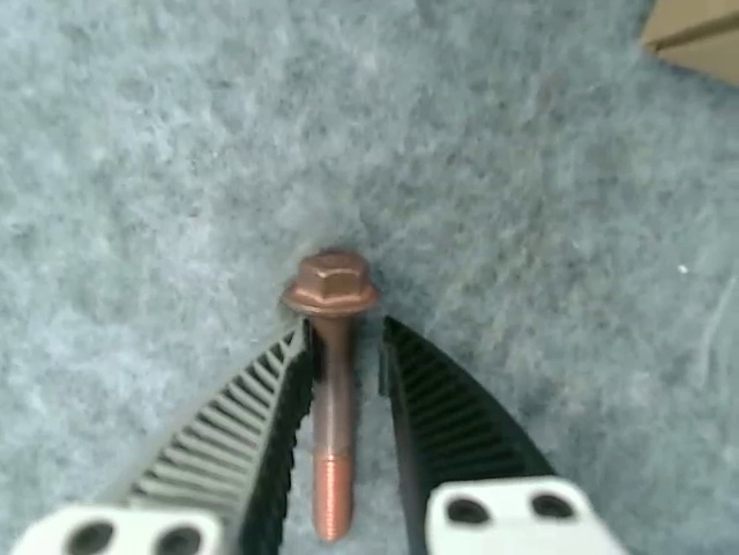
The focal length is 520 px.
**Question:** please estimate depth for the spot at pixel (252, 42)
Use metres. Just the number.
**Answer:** 0.108

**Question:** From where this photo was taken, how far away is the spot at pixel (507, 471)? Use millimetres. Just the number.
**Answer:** 83

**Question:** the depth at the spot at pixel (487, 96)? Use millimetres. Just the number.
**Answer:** 112

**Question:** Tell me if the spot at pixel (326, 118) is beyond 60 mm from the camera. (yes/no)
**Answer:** yes

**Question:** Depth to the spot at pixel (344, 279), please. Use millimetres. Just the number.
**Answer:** 108

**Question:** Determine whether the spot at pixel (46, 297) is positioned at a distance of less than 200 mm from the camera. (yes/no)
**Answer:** yes

